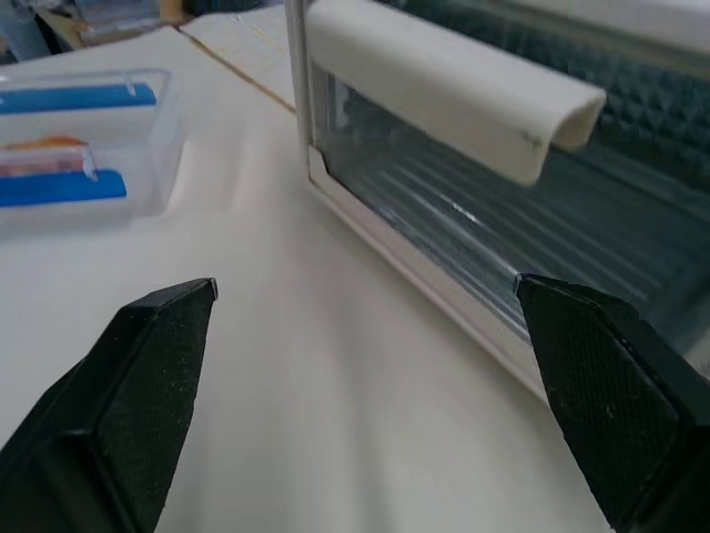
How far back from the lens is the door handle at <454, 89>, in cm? It's 15.4 cm away.
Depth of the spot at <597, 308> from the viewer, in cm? Close to 7.4 cm.
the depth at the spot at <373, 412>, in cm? That's 23.2 cm.
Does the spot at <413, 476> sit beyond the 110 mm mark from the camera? Yes.
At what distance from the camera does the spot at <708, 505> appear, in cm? 5.4 cm.
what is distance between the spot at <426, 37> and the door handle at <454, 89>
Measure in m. roughly 0.031 m
